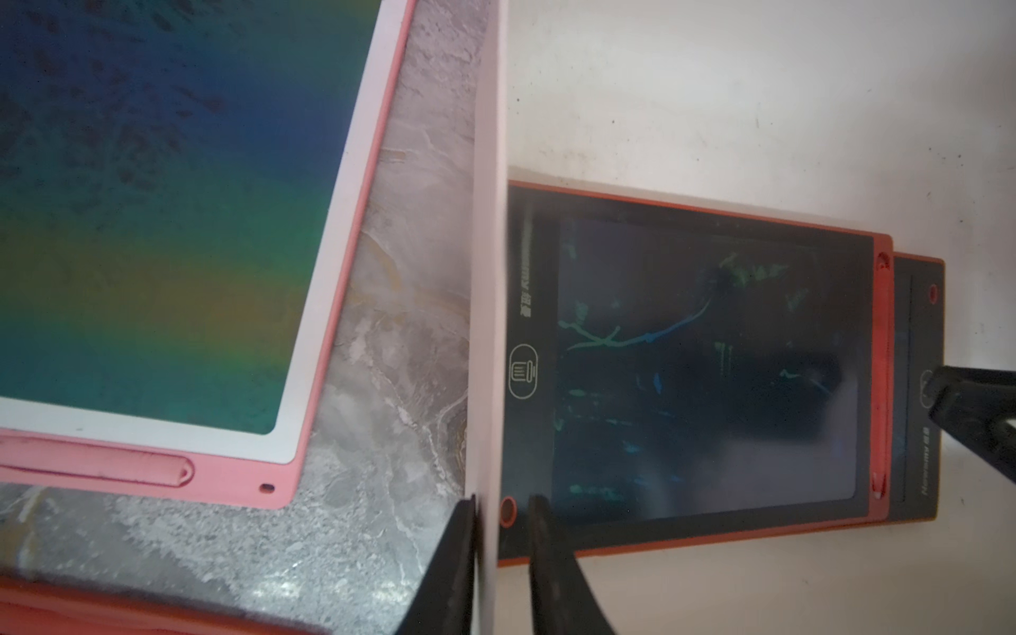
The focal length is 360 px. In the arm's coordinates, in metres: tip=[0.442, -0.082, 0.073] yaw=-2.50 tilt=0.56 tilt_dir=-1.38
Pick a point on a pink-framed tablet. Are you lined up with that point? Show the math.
Pink-framed tablet: at (165, 219)
Going straight down, the gripper lands at: (468, 443)
Offset right in the image ≈ -0.105 m
Offset up in the image ≈ 0.081 m
Image right, in the arm's axes = (cos(yaw), sin(yaw)) = (cos(-2.50), sin(-2.50)) = (-0.801, -0.598)
Image up, in the arm's axes = (-sin(yaw), cos(yaw)) = (0.598, -0.801)
Move = offset right × image right + offset up × image up = -0.105 × (-0.801, -0.598) + 0.081 × (0.598, -0.801) = (0.133, -0.002) m
Target = tip + move = (0.442, -0.082) + (0.133, -0.002) = (0.575, -0.084) m
Distance to move = √(0.133² + (-0.002)²) = 0.133 m
Lined up (within 0.02 m)? 0.133 ≥ 0.02, so no
